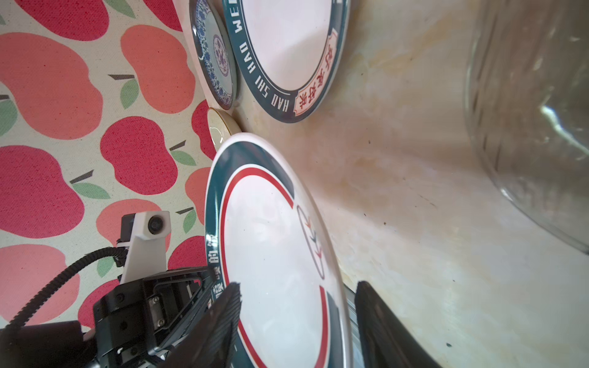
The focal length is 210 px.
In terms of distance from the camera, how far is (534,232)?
9.7 cm

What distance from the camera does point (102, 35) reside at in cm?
44.5

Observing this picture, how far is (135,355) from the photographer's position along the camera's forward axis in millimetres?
192

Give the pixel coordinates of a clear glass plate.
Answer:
[525, 111]

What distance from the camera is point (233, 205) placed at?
17.7 cm

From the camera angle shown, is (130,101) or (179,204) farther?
(179,204)

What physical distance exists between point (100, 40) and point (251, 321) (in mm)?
611

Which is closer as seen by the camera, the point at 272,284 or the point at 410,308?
the point at 272,284

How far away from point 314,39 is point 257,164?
0.102 m

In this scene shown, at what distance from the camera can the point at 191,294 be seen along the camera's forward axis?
23.4 centimetres

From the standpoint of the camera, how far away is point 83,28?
1.405ft

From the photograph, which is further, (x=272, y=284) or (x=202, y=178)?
(x=202, y=178)

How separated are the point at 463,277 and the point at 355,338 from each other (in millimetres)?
98

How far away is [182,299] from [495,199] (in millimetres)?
279

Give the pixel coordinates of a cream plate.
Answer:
(221, 127)

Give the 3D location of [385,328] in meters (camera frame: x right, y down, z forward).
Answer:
(0.028, 0.045, 0.065)

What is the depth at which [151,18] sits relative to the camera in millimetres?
485

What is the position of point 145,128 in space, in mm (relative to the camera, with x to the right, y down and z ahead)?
(-380, -110, 513)

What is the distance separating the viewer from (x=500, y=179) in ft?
0.327
